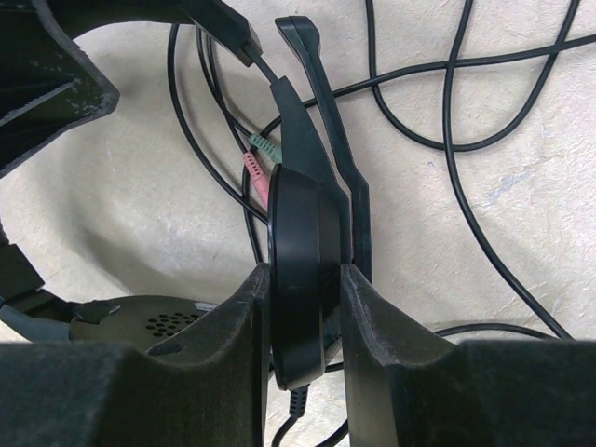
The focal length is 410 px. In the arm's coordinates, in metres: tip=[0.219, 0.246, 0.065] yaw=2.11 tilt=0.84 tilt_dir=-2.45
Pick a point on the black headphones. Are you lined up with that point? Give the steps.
Black headphones: pixel (318, 223)
Where the gripper would land if it went straight down: (306, 271)
Error right in the picture ~ 0.006 m
Error up in the picture ~ 0.018 m
Picture right, in the arm's axes = (cos(yaw), sin(yaw)) = (cos(2.11), sin(2.11)) = (-0.513, 0.858)
Picture up, in the arm's axes = (-sin(yaw), cos(yaw)) = (-0.858, -0.513)
Move = error right * picture right + error up * picture up = 0.006 * (-0.513, 0.858) + 0.018 * (-0.858, -0.513) = (-0.019, -0.004) m
New position = tip + move = (0.219, 0.246) + (-0.019, -0.004) = (0.200, 0.242) m
Length of the move = sqrt((-0.019)**2 + (-0.004)**2) = 0.019 m
Lined up (within 0.02 m)? 0.019 < 0.02, so yes
